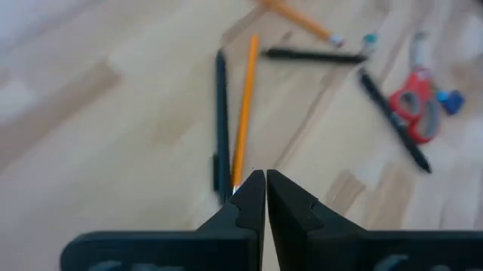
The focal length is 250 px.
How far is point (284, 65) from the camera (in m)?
0.255
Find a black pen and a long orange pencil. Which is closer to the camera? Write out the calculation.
Black pen: at (371, 89), depth ≈ 28.1 cm
Long orange pencil: at (238, 164), depth ≈ 19.8 cm
Comparison: 19.8 < 28.1
Closer to the camera: long orange pencil
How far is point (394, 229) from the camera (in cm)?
23.4
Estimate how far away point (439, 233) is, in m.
0.035
